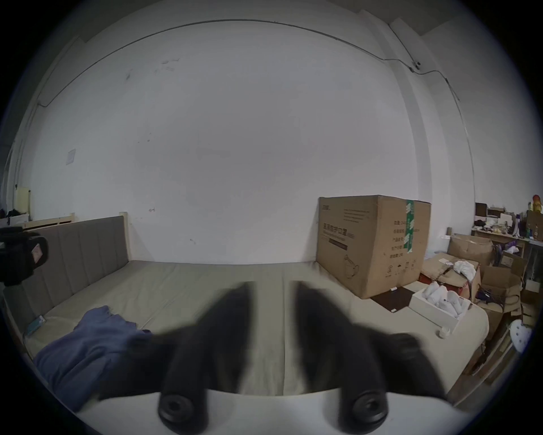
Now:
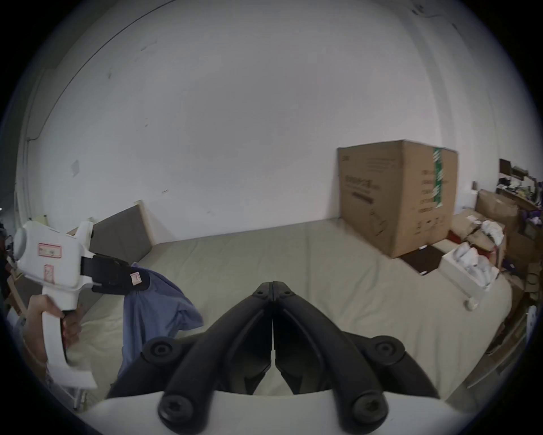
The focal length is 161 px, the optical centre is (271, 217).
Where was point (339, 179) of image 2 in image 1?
[318, 226]
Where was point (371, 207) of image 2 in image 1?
[345, 252]
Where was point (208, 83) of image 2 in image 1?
[214, 116]
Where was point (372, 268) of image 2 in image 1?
[344, 307]
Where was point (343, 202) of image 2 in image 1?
[319, 247]
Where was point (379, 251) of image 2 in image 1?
[351, 293]
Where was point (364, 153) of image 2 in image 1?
[343, 205]
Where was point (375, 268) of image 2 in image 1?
[346, 307]
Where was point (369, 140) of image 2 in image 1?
[349, 192]
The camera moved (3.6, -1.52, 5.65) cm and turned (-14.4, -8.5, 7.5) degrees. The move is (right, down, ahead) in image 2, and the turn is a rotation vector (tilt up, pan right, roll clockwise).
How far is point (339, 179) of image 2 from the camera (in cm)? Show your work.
In image 1: (318, 226)
Lens distortion: too large to triangulate
Estimated depth ~ 105.4 cm
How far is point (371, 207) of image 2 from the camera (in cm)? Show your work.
In image 1: (345, 252)
Lens distortion: too large to triangulate
Estimated depth ~ 71.5 cm
